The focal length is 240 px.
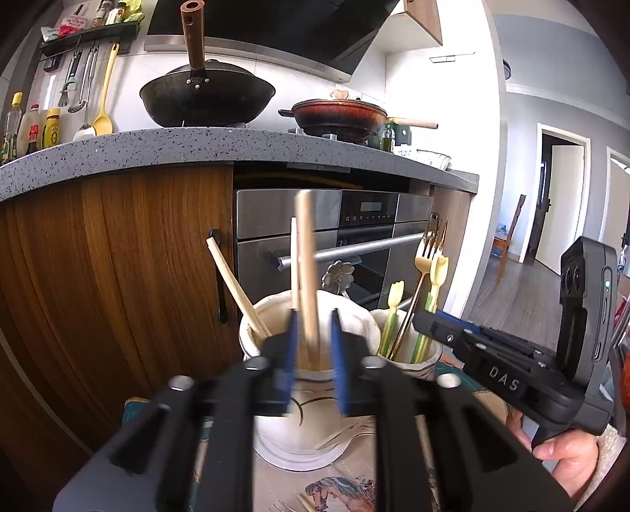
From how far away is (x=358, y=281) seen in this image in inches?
22.32

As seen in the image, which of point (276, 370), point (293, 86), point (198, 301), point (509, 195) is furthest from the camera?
point (509, 195)

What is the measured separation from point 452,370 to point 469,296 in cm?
92.7

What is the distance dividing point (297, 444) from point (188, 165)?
316mm

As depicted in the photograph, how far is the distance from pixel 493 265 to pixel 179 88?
3.162m

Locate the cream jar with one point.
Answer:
(344, 328)

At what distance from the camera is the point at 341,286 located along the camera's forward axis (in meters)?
0.182

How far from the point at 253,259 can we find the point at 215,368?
221mm

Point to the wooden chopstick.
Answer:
[307,272]

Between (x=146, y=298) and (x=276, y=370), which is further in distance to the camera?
(x=146, y=298)

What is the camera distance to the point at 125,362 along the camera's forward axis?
279 millimetres

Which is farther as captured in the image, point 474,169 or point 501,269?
point 501,269

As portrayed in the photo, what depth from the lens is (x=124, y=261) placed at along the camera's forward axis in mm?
250

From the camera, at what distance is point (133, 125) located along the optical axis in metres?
0.544

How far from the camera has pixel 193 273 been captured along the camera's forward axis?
0.319 metres

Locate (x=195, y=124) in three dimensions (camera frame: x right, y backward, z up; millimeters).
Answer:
(-262, -439, 300)

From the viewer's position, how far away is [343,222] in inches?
18.33

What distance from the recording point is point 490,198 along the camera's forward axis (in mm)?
830

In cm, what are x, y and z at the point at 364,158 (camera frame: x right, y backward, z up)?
(9.4, -40.4, 17.9)
